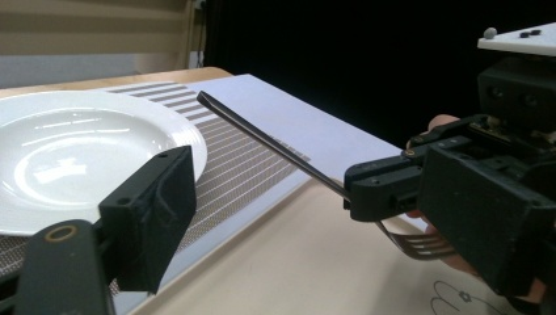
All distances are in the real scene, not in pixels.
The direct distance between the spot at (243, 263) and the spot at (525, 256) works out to 0.20 m.
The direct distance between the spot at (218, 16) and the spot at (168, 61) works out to 0.74 m.
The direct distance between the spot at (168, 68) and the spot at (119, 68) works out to 0.52 m.
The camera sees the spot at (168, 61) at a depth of 1.99 m.
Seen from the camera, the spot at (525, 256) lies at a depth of 0.06 m.
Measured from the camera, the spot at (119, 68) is 2.23 m away.
